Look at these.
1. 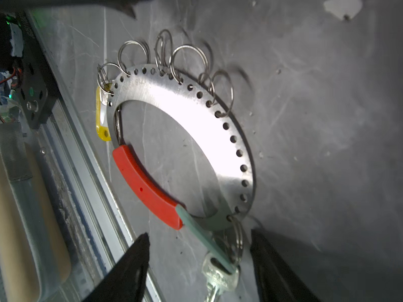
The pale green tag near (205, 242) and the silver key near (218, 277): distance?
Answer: 2.8 centimeters
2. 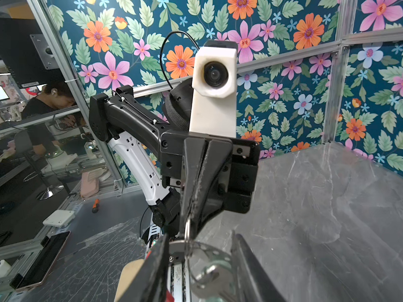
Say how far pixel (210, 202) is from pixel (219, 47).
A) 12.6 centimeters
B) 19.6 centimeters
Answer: A) 12.6 centimeters
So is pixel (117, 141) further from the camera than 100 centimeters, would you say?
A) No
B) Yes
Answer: A) No
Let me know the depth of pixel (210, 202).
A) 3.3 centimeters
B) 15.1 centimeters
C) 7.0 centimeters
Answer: B) 15.1 centimeters
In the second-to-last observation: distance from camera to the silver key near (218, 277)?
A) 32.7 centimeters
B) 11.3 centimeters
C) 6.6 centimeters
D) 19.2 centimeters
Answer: B) 11.3 centimeters
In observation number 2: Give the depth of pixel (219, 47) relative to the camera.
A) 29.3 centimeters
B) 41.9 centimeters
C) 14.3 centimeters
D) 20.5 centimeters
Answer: C) 14.3 centimeters
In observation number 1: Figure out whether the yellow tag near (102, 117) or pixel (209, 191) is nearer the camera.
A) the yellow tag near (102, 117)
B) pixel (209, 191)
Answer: B) pixel (209, 191)
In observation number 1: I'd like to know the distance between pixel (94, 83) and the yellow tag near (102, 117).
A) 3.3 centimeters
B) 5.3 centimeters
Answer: A) 3.3 centimeters
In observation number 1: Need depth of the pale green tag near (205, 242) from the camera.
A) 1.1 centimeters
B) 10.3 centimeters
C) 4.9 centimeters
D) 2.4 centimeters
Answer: B) 10.3 centimeters
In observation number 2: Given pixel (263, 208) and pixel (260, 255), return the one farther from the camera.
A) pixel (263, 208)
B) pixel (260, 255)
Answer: A) pixel (263, 208)
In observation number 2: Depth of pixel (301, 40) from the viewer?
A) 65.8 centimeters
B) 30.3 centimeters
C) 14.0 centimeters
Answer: A) 65.8 centimeters
